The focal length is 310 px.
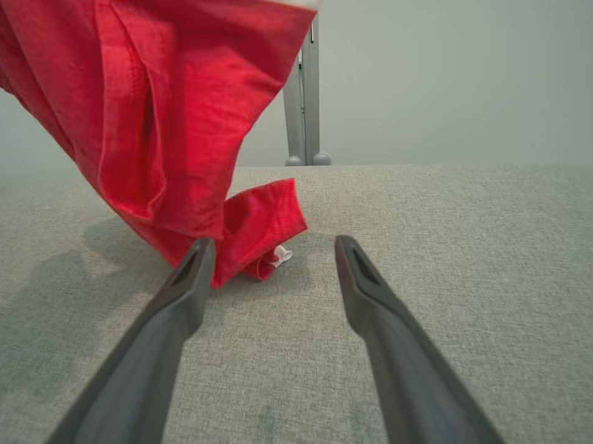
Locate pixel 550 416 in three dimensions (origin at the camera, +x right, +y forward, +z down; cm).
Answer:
(12.3, 15.4, 9.5)

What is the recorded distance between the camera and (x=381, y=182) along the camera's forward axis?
0.331m

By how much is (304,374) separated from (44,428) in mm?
143

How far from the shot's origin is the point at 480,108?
553 mm

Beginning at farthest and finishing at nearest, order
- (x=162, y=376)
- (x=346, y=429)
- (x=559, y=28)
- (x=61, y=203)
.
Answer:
(x=559, y=28), (x=61, y=203), (x=346, y=429), (x=162, y=376)

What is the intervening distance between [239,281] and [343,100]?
1.563ft

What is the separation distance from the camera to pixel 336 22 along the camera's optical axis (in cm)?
50.9

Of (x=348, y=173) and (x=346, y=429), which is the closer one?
(x=346, y=429)

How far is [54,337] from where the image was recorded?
0.187 m

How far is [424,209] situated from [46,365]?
311 millimetres

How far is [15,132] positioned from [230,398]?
2.741 feet

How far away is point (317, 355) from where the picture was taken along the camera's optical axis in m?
0.177

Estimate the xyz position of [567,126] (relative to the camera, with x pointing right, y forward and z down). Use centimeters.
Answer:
(45.8, 54.6, -16.3)

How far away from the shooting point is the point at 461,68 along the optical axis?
0.519m

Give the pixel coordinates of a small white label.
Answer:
(281, 254)

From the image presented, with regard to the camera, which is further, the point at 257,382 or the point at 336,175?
the point at 336,175

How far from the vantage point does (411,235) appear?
0.257 meters

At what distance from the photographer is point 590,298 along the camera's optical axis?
0.674ft
